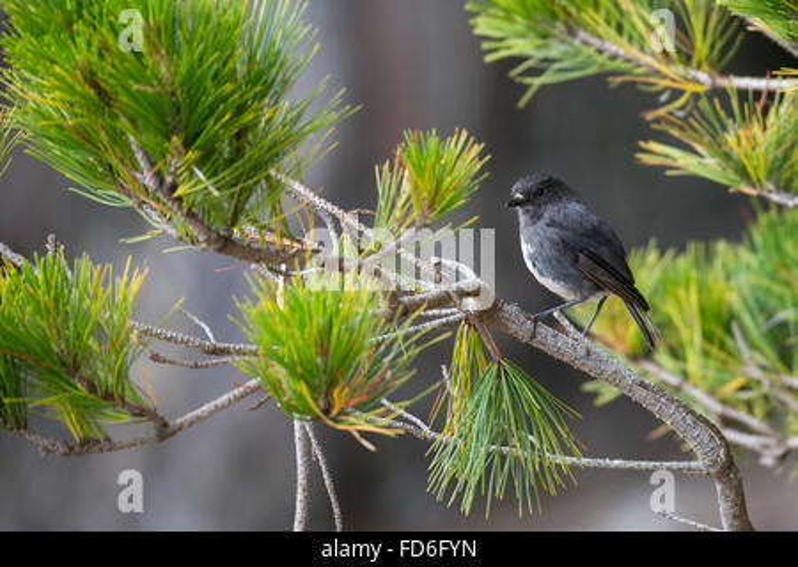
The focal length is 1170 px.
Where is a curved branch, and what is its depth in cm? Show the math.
Pixel: (646, 399)
Edges: (497, 300), (752, 527)
Span in pixels = sqrt((752 - 497)**2 + (527 - 300)**2) = 341 px
Actual span ~ 25.7 cm
Distance from the camera = focal length * actual span / span in pixels = 1170 * 25.7 / 341 = 88.2 cm
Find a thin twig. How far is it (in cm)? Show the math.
Pixel: (559, 459)
Edges: (382, 420), (704, 473)
Span in pixels = sqrt((704 - 382)**2 + (473 - 420)**2) = 326 px
Actual span ~ 24.4 cm
Distance from the camera = focal length * actual span / span in pixels = 1170 * 24.4 / 326 = 87.6 cm
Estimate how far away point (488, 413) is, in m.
0.868
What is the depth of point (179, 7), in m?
0.691
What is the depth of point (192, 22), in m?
0.694
